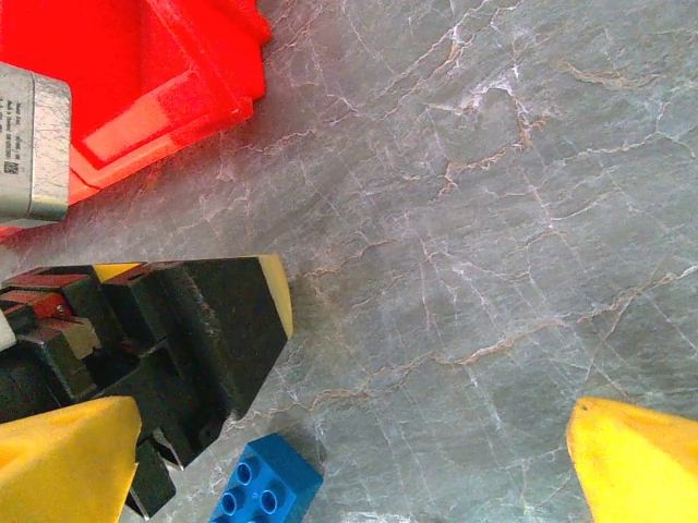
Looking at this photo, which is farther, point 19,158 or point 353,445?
point 353,445

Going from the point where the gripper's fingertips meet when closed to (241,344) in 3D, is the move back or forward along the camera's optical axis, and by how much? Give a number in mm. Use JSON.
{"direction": "forward", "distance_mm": 55}

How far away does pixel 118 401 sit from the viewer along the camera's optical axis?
8.6 centimetres

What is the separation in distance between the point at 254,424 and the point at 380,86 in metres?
0.168

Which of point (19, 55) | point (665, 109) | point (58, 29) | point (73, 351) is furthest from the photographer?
point (58, 29)

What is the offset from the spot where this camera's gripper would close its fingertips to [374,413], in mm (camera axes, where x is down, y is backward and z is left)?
(29, -81, -8)

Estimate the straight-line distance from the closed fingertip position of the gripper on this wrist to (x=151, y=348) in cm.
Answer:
7.1

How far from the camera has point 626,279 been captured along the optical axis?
0.134 meters

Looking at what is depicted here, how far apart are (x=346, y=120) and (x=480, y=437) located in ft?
0.471

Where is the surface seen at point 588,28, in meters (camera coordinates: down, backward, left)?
(-0.080, -0.147, -0.082)

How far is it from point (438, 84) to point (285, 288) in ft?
0.343

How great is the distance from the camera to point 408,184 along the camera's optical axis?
17.6cm

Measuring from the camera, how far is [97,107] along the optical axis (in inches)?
9.68

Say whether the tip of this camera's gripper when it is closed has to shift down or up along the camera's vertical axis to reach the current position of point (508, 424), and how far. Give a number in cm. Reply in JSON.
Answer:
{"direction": "down", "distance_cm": 2.3}

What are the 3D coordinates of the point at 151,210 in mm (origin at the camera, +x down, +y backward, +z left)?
(-29, -264, 126)

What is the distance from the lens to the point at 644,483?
0.071 metres

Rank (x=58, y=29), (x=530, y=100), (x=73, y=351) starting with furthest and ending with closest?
(x=58, y=29) > (x=530, y=100) > (x=73, y=351)

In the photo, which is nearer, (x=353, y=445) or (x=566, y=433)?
(x=566, y=433)

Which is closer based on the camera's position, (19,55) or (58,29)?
(19,55)

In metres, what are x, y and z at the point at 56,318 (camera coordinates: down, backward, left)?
(0.017, -0.121, 0.085)

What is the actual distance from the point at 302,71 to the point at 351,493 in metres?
0.196

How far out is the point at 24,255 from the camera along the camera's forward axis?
0.344m

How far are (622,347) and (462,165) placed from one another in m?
0.083

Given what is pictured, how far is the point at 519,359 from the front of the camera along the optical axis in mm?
148

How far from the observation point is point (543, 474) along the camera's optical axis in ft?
0.462

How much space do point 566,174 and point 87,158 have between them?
0.234m

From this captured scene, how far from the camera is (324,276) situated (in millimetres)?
193
